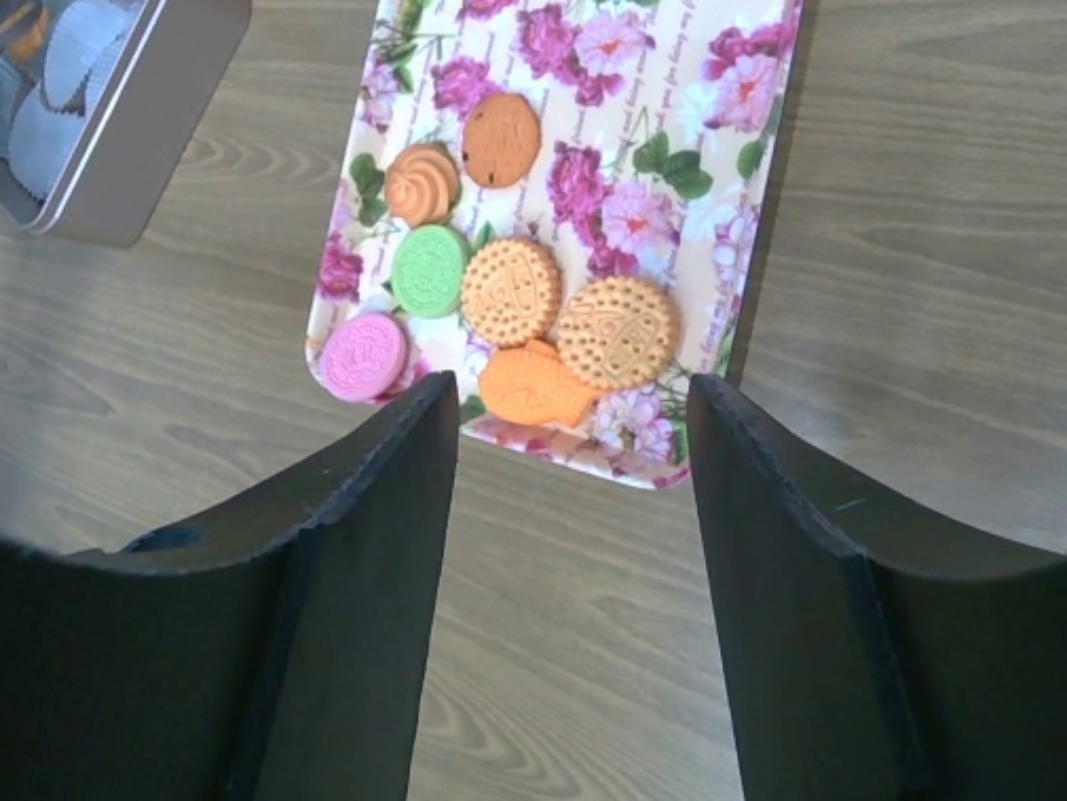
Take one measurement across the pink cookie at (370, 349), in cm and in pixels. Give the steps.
Physical span ~ 4.3 cm
Opposite edges: (331, 390), (396, 324)
Span in pixels = sqrt((396 - 331)**2 + (390 - 324)**2) = 93 px
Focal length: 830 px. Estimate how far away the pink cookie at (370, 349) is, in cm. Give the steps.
Distance = focal length * physical span / span in pixels = 830 * 4.3 / 93 = 38.4 cm
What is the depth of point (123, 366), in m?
0.504
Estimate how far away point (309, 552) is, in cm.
7.0
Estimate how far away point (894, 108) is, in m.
0.305
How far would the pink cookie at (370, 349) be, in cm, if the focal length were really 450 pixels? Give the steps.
Distance = focal length * physical span / span in pixels = 450 * 4.3 / 93 = 20.8 cm
